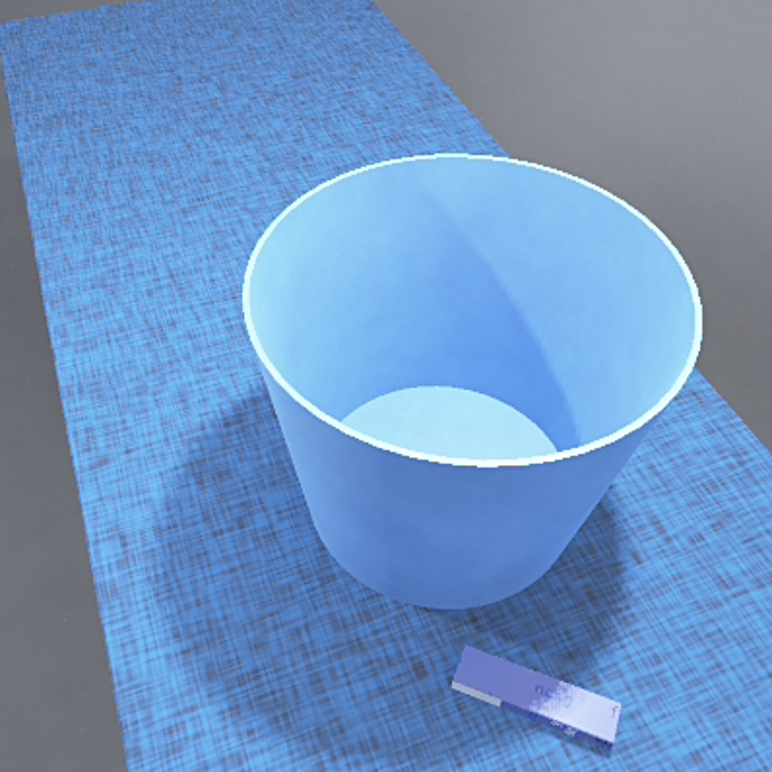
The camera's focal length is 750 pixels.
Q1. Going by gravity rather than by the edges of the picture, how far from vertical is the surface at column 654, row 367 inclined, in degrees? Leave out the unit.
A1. 6

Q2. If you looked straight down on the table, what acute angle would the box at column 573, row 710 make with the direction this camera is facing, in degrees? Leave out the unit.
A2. 70

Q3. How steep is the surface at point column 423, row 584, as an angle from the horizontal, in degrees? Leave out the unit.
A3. 83

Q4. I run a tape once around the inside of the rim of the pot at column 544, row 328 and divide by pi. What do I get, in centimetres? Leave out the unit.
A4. 24.0

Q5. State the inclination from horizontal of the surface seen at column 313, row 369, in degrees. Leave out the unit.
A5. 84

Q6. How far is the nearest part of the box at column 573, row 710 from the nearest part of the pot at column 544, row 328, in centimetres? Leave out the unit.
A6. 2.8

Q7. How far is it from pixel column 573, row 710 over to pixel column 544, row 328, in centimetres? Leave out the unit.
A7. 26.1

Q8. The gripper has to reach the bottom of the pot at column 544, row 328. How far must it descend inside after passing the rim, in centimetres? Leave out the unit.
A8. 19.8

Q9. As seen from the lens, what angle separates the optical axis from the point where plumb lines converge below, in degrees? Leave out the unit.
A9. 41

